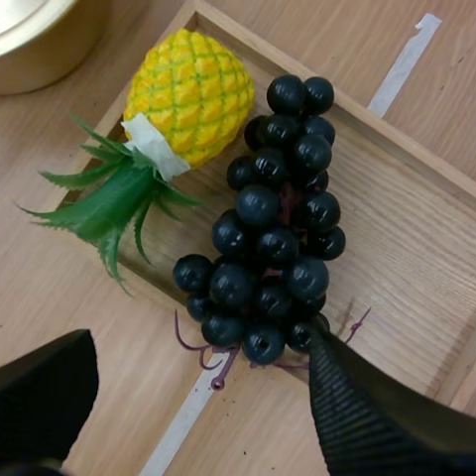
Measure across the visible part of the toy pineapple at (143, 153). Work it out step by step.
Physical size: about 11.3 cm
Opposite edges: (81, 238), (222, 46)
Size in the image = sqrt((222 - 81)^2 + (238 - 46)^2) = 238 px
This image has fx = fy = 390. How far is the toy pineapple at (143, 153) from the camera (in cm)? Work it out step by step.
Depth = focal length * physical size / size in the image = 390 * 11.3 / 238 = 18.5 cm
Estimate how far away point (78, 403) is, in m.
0.105
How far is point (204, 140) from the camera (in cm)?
18.6
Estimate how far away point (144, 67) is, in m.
0.185
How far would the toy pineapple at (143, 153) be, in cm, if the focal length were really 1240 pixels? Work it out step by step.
Depth = focal length * physical size / size in the image = 1240 * 11.3 / 238 = 58.9 cm
